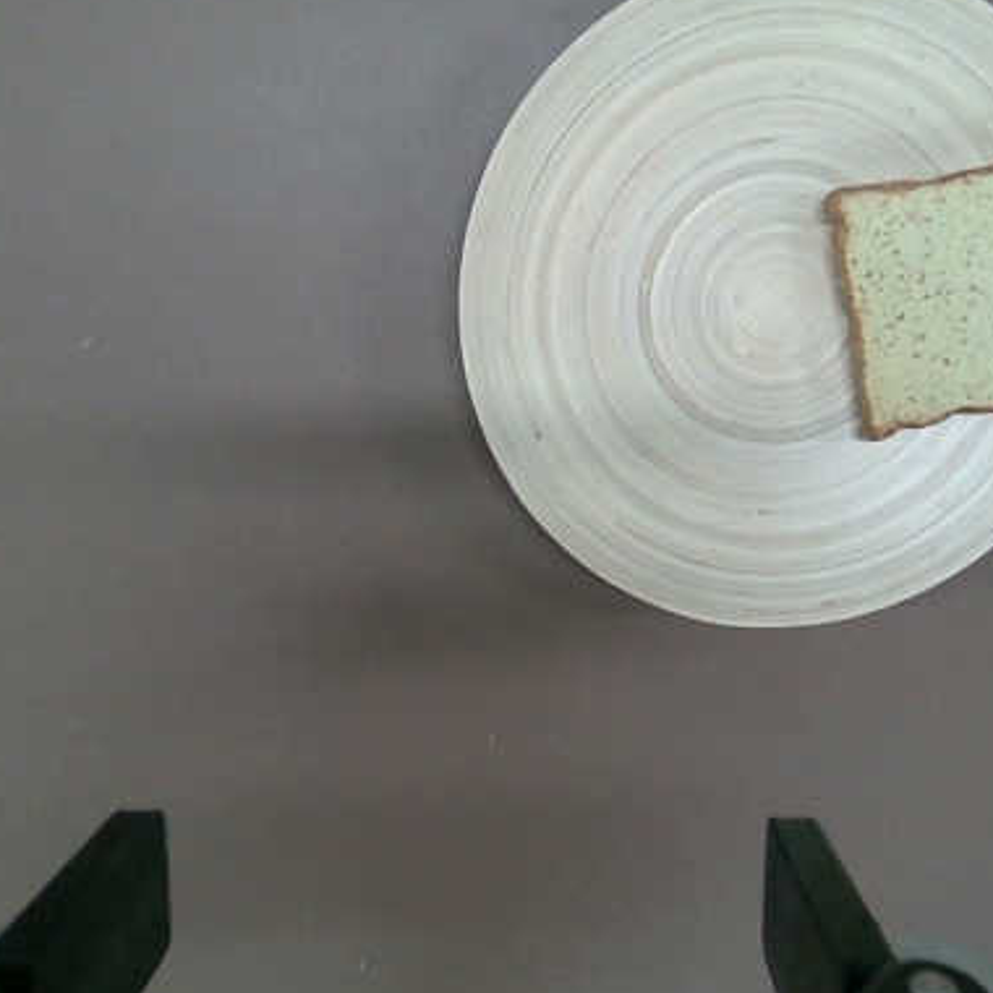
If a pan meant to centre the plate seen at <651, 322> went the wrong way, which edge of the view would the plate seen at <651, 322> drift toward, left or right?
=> Right
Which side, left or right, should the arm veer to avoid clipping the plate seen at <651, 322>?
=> Left
